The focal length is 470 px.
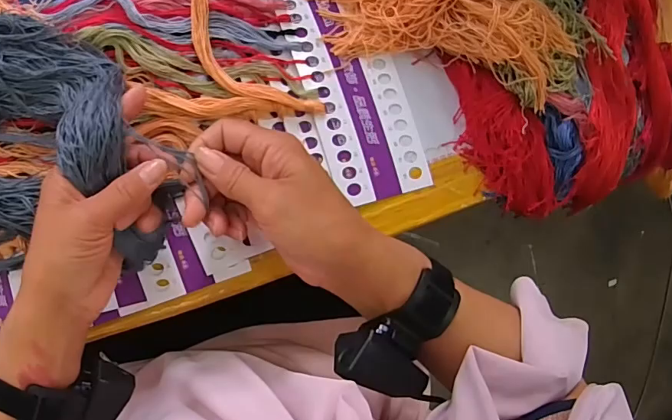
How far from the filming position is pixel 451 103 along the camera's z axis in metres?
0.407

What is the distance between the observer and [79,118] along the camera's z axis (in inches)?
10.28

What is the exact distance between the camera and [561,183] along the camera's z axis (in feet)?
1.335

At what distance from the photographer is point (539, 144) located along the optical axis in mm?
388

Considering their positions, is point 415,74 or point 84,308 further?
point 415,74

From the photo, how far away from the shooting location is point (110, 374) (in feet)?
0.953

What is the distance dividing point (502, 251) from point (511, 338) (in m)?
0.882

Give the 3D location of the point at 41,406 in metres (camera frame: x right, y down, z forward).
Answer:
(-0.179, 0.126, 0.235)

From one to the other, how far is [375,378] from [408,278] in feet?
0.219

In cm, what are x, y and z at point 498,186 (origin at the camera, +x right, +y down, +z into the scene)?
(14.7, -2.3, 40.2)

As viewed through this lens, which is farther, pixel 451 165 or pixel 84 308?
pixel 451 165

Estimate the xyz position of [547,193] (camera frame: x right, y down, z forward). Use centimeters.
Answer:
(19.7, -1.9, 39.9)

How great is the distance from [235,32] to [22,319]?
0.876 ft

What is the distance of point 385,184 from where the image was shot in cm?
38.5

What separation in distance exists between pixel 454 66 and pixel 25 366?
40.0 cm

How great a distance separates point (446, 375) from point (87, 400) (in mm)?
252

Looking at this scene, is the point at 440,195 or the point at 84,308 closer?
the point at 84,308

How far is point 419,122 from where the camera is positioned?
396 millimetres

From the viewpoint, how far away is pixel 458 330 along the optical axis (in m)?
0.307

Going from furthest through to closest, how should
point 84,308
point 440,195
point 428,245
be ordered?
point 428,245, point 440,195, point 84,308

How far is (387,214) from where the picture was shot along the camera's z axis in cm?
38.3

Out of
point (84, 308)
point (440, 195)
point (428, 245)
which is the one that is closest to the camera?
point (84, 308)

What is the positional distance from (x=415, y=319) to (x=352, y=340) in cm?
4.4
